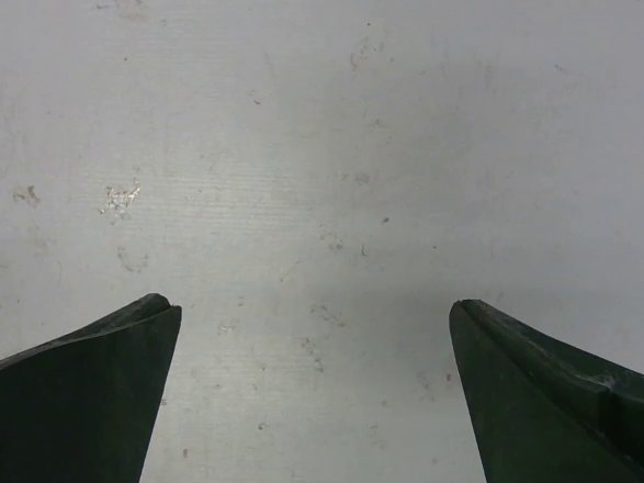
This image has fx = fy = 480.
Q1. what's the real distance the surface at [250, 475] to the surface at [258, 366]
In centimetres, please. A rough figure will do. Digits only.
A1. 9

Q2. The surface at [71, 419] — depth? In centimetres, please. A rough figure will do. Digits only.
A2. 9

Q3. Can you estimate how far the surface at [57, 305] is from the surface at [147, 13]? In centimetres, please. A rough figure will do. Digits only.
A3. 23

